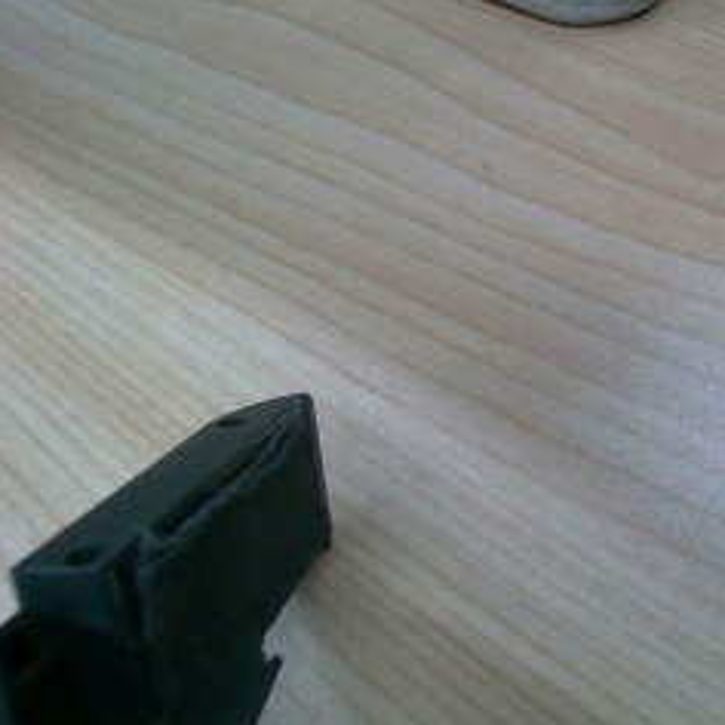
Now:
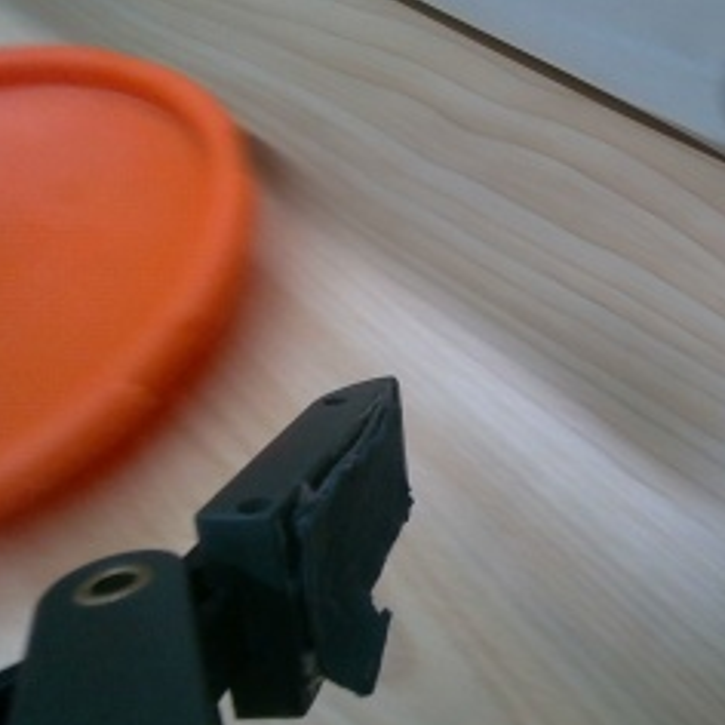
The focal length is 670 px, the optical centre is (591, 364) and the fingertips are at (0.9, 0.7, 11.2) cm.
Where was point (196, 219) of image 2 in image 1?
out of view
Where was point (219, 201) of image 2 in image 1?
out of view
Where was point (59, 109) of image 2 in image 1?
out of view
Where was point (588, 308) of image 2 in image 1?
[310, 187]
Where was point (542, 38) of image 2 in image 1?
out of view
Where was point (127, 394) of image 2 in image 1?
out of view
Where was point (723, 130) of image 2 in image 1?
out of view
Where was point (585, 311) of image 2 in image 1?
[306, 191]
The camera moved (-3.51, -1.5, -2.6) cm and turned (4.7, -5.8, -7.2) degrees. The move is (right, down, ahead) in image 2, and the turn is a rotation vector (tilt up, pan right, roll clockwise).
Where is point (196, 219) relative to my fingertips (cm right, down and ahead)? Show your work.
Match in image 1: out of view, so can't triangulate
Depth ≈ 16.7 cm
Right of the camera = (x - centre x) × depth / focal length = (196 - 591) × 16.7 / 670 = -9.8 cm
Down from the camera = (y - centre y) × depth / focal length = (219 - 364) × 16.7 / 670 = -3.6 cm
Offset = (right, down, depth) - fingertips = (-9.8, -3.6, 16.7) - (0.9, 0.7, 11.2) = (-10.7, -4.3, 5.5) cm
Between the fingers? no
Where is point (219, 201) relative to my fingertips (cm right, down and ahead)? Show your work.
Match in image 1: out of view, so can't triangulate
Depth ≈ 15.0 cm
Right of the camera = (x - centre x) × depth / focal length = (219 - 591) × 15.0 / 670 = -8.3 cm
Down from the camera = (y - centre y) × depth / focal length = (201 - 364) × 15.0 / 670 = -3.6 cm
Offset = (right, down, depth) - fingertips = (-8.3, -3.6, 15.0) - (0.9, 0.7, 11.2) = (-9.2, -4.3, 3.8) cm
Between the fingers? no
